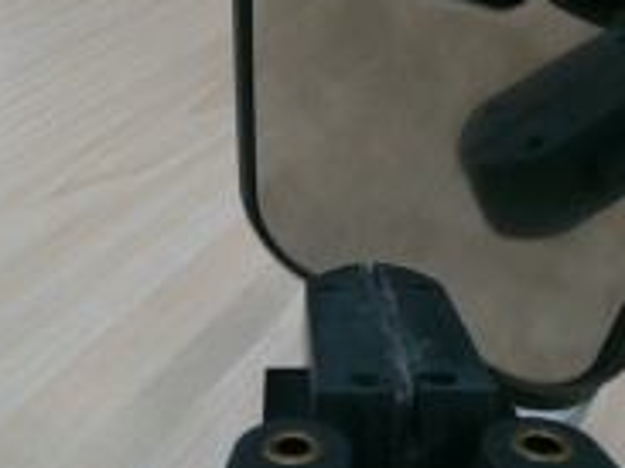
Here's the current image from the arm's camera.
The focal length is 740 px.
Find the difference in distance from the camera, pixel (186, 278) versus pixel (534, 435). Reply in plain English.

About 19.9 centimeters.

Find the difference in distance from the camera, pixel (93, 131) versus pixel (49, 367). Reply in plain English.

About 10.2 centimeters.

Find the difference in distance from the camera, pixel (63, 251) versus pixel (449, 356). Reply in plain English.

About 19.4 centimeters.

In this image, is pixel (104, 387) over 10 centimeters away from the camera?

Yep

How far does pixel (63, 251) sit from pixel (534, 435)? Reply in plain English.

About 23.6 centimeters apart.

